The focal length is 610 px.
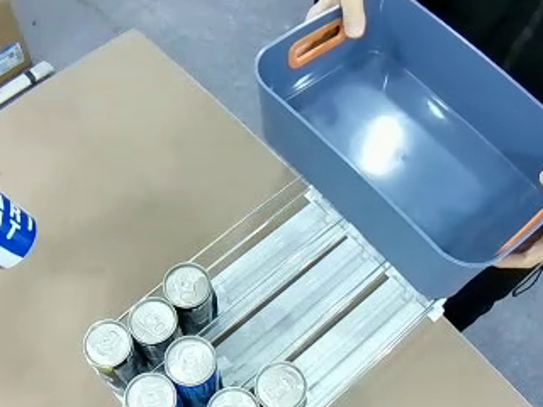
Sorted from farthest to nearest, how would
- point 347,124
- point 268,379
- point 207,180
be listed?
1. point 207,180
2. point 347,124
3. point 268,379

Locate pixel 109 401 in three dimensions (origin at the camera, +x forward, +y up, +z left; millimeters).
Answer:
(689, -235, 196)

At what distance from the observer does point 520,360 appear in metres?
1.655

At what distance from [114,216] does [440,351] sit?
466mm

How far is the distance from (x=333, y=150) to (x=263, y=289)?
0.293m

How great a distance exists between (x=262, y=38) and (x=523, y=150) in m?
1.709

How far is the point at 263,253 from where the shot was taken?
2.581ft

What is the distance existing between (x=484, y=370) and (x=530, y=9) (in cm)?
43.6

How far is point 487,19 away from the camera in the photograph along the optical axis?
635 mm

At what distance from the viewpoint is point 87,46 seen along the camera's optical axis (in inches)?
84.19

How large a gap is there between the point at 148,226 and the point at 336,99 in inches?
12.44

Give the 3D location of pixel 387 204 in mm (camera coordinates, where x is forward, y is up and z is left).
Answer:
(500, 0, -96)

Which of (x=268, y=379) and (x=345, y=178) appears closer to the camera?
(x=345, y=178)

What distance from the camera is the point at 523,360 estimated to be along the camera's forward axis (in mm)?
1656

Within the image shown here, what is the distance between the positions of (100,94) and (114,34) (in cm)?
136.5

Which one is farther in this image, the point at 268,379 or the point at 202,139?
the point at 202,139

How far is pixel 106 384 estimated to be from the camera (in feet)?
2.297

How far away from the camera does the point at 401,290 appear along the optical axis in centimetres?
76.3

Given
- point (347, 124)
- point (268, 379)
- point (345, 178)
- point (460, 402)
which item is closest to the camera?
point (345, 178)

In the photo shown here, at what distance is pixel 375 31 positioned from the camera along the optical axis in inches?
25.38

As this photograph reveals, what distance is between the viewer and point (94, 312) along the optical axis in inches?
29.35

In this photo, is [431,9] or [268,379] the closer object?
[268,379]

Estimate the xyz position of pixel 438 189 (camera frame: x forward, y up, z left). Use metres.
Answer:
(0.604, 0.017, -0.169)
